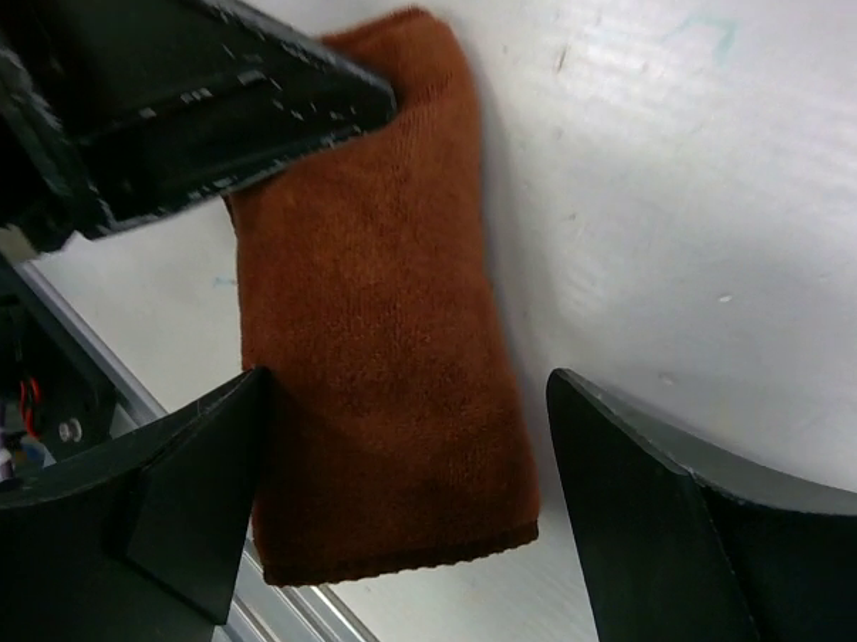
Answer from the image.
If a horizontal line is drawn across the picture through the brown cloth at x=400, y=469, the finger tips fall above it.
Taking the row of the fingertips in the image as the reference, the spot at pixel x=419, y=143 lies above it.
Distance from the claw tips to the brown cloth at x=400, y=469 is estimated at 23 mm.
